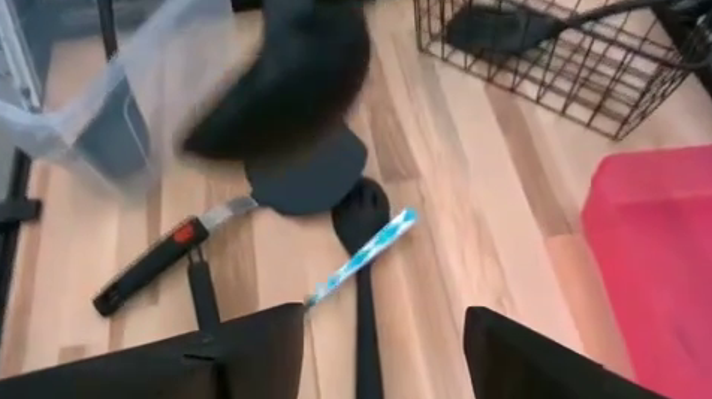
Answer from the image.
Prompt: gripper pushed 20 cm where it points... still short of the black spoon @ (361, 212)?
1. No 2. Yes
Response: 2

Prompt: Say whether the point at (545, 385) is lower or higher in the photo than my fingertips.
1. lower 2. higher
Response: 1

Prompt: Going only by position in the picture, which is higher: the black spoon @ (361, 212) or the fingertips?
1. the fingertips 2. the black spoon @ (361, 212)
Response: 2

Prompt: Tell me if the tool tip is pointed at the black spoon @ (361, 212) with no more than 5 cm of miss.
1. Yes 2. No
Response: 2

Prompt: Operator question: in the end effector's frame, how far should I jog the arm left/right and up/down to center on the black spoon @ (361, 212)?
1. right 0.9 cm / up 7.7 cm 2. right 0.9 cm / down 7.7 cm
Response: 2

